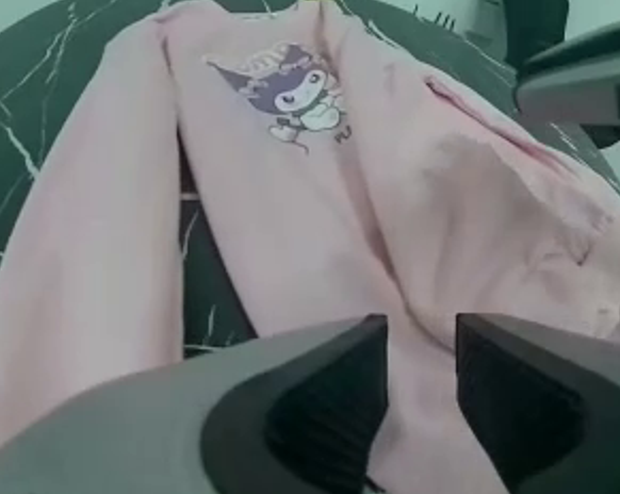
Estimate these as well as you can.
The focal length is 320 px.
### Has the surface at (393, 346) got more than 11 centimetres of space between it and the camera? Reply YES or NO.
YES

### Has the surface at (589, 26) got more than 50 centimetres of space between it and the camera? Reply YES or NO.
YES

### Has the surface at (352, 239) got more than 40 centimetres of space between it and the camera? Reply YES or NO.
NO

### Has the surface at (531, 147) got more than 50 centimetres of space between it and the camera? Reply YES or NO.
NO

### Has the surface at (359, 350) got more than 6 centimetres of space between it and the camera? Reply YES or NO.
YES

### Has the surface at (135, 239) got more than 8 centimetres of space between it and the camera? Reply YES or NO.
YES

